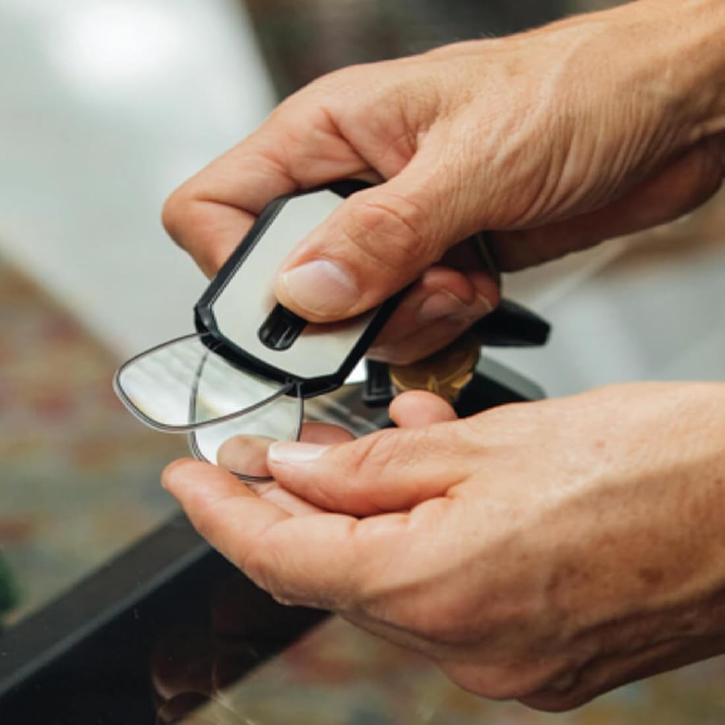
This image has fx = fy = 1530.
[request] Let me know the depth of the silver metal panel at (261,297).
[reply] That's 397 millimetres.
